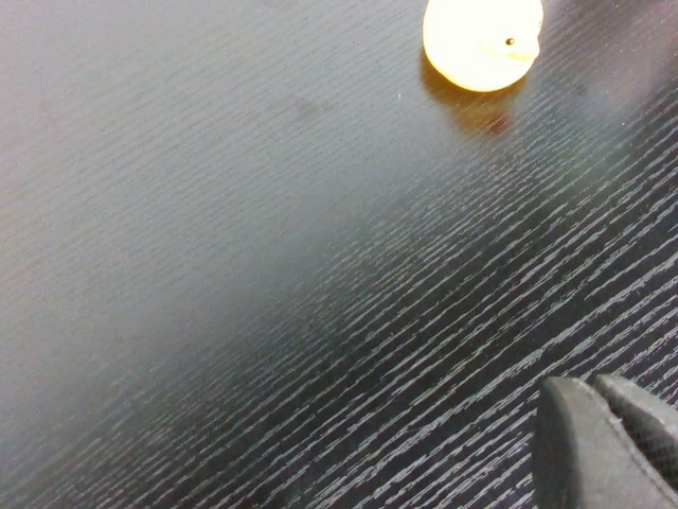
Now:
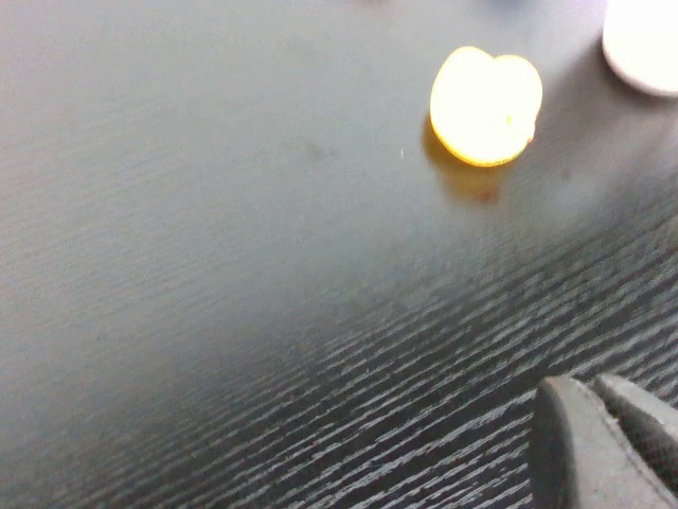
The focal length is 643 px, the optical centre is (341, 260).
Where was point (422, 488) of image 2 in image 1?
[464, 446]
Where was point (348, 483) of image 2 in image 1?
[387, 451]
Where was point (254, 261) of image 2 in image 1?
[260, 236]
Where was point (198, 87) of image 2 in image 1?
[174, 59]
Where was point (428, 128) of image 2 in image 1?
[425, 64]
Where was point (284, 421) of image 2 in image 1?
[313, 398]
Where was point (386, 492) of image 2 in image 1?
[427, 455]
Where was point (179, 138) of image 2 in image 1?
[163, 117]
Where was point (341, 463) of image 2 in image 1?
[378, 433]
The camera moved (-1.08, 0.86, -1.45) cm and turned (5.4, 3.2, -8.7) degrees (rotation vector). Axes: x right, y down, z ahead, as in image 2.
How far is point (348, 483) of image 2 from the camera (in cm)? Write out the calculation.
Same point in image 1: (387, 451)
Lens distortion: small
Corrected for the turn = (387, 451) rotated by (-5.4, -3.2, 8.7) degrees = (317, 521)
Parallax in y = 521 − 483 = 38 px
Pixels from centre = 521 − 260 = 261 px
Depth = (focal length × move down − pixels from centre × move ahead) / parallax = (643 × 0.86 − 261 × (-1.45)) / 38 = (552.98 − (-378.45)) / 38 = 931.43 / 38 = 24.5 cm
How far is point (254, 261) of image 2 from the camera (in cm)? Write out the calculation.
Same point in image 1: (260, 236)
Lens distortion: small
Corrected for the turn = (260, 236) rotated by (-5.4, -3.2, 8.7) degrees = (223, 282)
Parallax in x = 223 − 254 = -31 px
Pixels from centre = 223 − 341 = -118 px
Depth = (focal length × move right − pixels from centre × move ahead) / parallax = (643 × (-1.08) − (-118) × (-1.45)) / (-31) = (-694.44 − 171.1) / (-31) = -865.54 / (-31) = 27.9 cm
